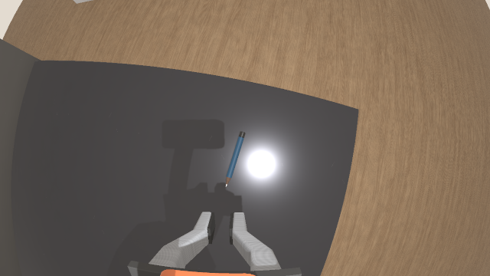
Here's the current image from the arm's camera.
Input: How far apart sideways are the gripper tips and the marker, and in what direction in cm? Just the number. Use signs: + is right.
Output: 0.2
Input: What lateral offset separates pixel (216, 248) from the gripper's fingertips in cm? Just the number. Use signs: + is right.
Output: -3.9
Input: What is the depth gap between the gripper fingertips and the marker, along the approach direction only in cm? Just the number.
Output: 23.4
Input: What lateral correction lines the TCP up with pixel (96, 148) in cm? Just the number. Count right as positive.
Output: -33.6
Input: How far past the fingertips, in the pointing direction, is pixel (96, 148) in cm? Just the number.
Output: 25.6
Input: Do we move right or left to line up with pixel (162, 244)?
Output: left
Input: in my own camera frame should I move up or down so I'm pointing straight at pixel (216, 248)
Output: down
